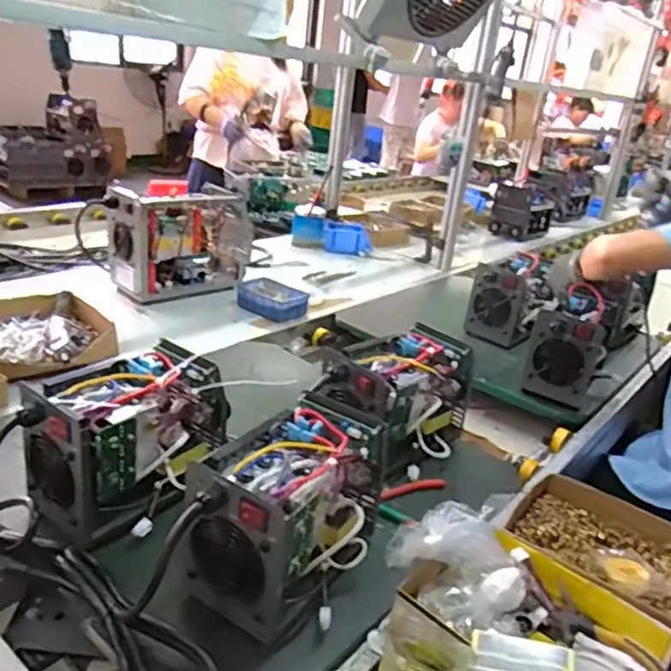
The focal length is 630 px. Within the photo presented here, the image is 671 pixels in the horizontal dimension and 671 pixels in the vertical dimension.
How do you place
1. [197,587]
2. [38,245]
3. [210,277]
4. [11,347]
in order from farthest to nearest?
[38,245]
[210,277]
[11,347]
[197,587]

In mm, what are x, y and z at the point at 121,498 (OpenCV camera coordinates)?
(-243, 186, 718)

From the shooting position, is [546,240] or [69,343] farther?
[546,240]

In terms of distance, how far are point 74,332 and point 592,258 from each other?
91.9 cm

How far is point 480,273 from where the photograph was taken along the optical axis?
133.9cm

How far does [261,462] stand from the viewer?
0.619 m

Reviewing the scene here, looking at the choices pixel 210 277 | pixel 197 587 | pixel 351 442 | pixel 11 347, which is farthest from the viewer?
pixel 210 277

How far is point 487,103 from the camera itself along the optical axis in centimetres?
169.1

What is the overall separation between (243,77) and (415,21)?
3.938 feet

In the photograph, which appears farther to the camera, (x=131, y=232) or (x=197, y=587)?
(x=131, y=232)

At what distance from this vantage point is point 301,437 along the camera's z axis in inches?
26.26

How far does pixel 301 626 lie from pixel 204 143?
7.244ft

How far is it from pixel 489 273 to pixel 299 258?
61.0 centimetres

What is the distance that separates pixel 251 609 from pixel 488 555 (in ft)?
0.832

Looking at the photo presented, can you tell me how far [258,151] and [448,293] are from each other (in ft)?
3.650

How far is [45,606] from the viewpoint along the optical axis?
682 millimetres

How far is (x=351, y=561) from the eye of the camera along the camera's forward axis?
26.57 inches

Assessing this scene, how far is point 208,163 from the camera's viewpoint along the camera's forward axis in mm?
2490

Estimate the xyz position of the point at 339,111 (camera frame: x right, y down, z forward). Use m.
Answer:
(0.012, -0.675, 1.899)

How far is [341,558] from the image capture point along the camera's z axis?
2.243 ft

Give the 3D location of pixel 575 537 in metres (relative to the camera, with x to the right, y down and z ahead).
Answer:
(0.295, 0.249, 0.774)

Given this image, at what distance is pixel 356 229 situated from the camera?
1.891 meters

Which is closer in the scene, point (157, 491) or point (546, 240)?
point (157, 491)
